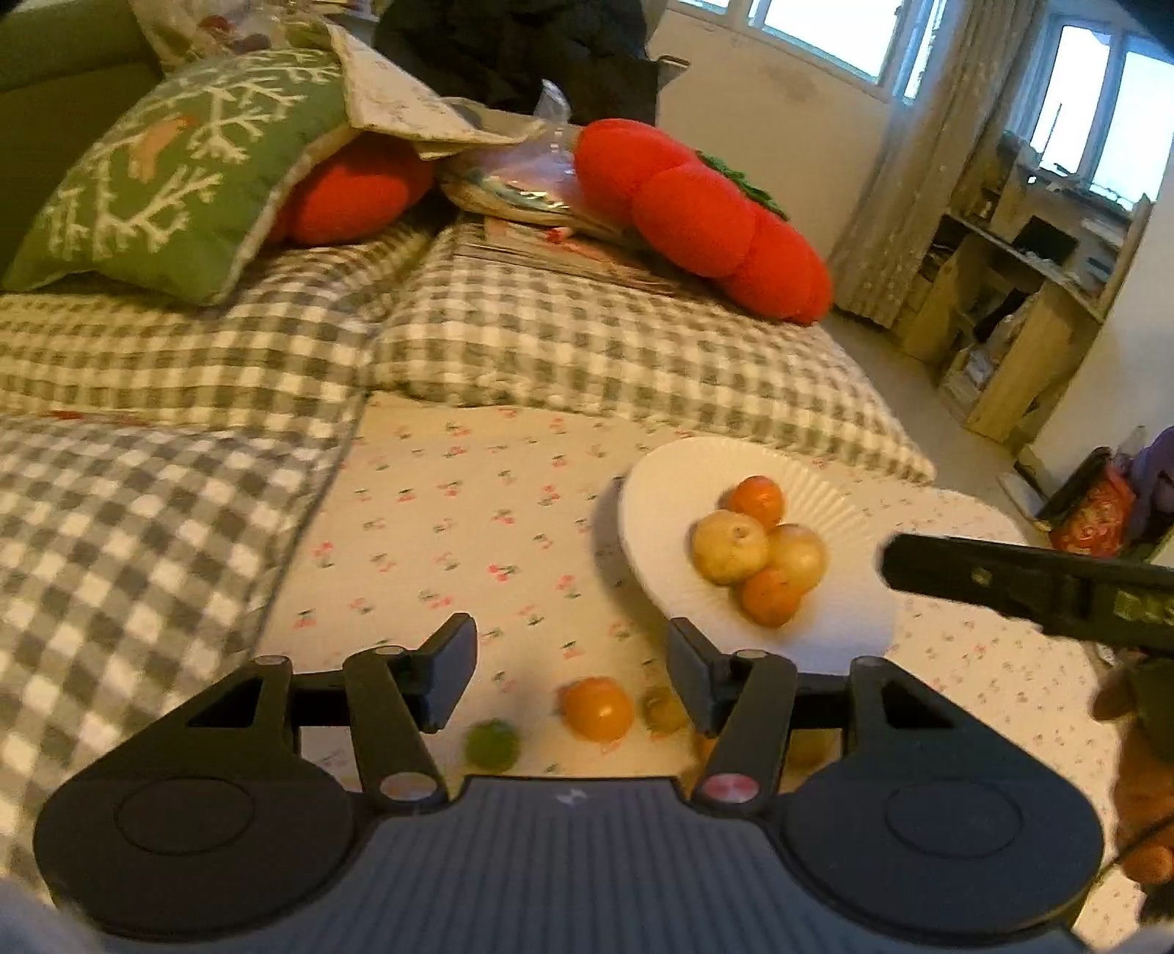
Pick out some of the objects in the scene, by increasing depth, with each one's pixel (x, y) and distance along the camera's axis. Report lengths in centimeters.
1. green fruit: [493, 746], 23.5 cm
2. orange fruit: [597, 709], 25.7 cm
3. orange fruit: [768, 597], 31.7 cm
4. white bowl: [851, 615], 33.1 cm
5. yellow round fruit: [728, 547], 33.4 cm
6. yellow round fruit: [795, 550], 34.1 cm
7. checkered sofa cushion: [288, 351], 34.1 cm
8. orange fruit: [759, 497], 36.2 cm
9. checkered sofa cushion: [461, 329], 41.5 cm
10. red tomato plush pillow: [356, 192], 44.9 cm
11. red tomato plush pillow: [632, 172], 48.5 cm
12. clear plastic bag: [534, 180], 56.8 cm

